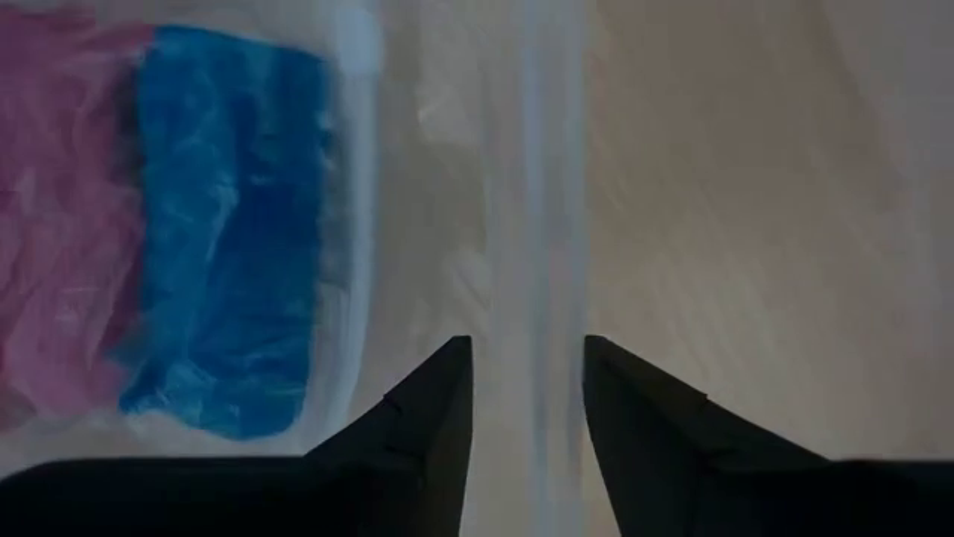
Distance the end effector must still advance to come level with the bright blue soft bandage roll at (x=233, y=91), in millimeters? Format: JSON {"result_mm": 34}
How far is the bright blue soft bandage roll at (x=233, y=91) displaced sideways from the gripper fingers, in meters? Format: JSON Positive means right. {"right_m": -0.07}
